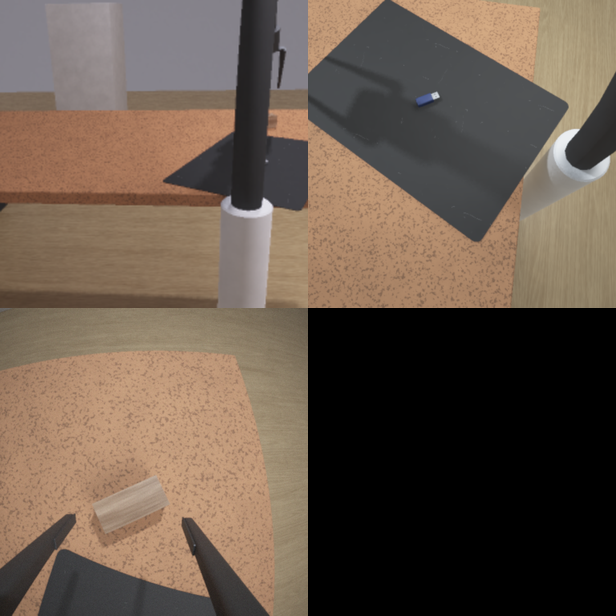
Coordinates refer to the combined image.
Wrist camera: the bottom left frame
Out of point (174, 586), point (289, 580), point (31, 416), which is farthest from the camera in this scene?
point (289, 580)

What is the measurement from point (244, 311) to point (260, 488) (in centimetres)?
175.6

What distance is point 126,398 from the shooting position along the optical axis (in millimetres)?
282

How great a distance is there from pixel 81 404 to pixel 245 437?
238mm

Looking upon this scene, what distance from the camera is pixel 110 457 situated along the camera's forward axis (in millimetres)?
262

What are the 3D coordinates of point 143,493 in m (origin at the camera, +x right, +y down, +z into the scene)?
(-0.011, 0.033, 0.219)

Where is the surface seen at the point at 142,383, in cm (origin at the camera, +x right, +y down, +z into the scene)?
(-1.7, -11.3, 29.0)

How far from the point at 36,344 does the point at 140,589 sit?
143.9 centimetres

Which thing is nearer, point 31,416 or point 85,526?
point 85,526

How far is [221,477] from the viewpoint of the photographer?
0.887 feet

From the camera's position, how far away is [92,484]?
25.2cm

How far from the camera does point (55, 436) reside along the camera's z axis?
10.26 inches

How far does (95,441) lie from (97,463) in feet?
0.098

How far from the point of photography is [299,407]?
3.770 feet

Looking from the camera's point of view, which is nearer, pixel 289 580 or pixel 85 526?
pixel 85 526

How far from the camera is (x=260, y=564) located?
0.248 meters

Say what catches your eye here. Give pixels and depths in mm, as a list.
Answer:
- block [130,504]: 215 mm

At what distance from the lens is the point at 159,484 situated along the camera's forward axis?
0.731 feet
